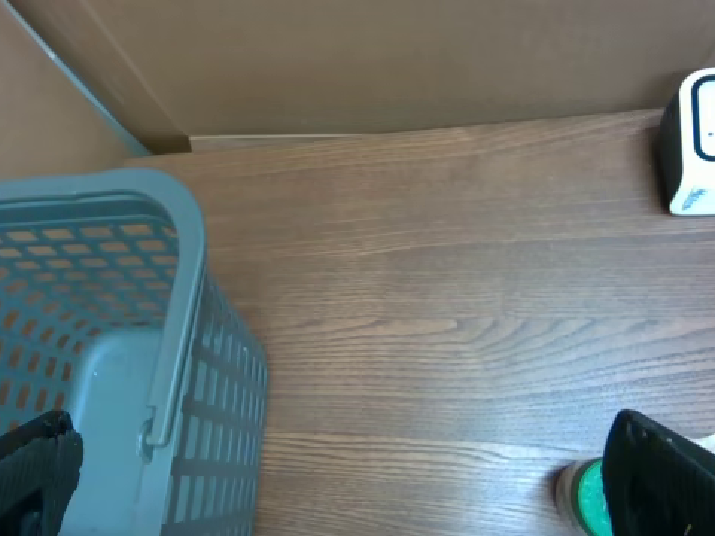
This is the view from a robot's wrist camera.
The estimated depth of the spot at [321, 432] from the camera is 0.497 metres.
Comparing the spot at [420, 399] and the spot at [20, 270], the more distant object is the spot at [420, 399].
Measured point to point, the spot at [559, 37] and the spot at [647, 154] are 0.166 metres apart.
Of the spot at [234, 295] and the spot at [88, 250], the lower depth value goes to the spot at [88, 250].
